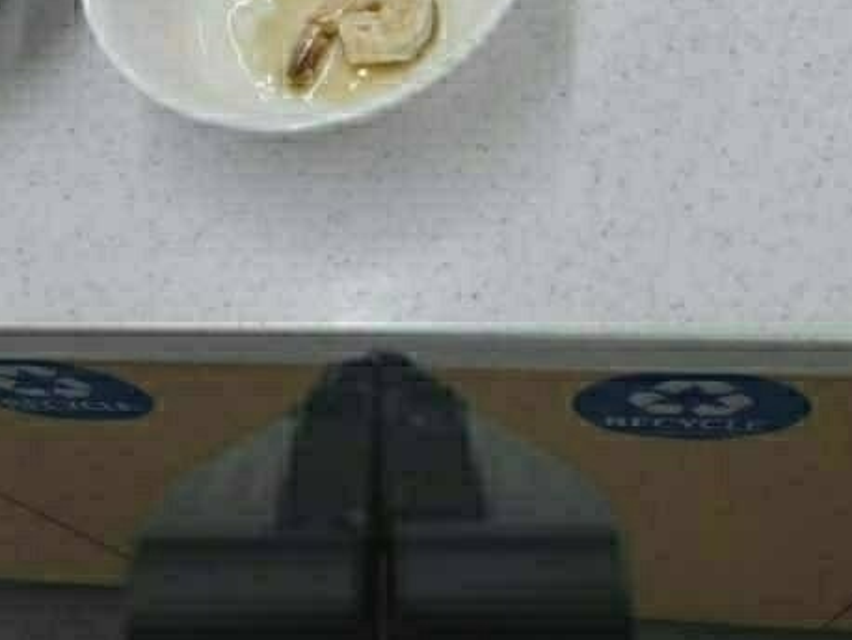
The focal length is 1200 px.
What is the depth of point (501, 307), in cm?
37.8
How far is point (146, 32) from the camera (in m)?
0.40
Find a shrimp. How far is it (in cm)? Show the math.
Position in the image: (382, 15)
Edge pixels: (300, 40), (435, 8)
Size in pixels = √((435 - 300)² + (40 - 8)²) = 139 px
Actual size ≈ 4.8 cm
Distance from the camera = focal length · actual size / size in pixels = 1200 · 4.8 / 139 = 41.4 cm
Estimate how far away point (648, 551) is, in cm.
78.4
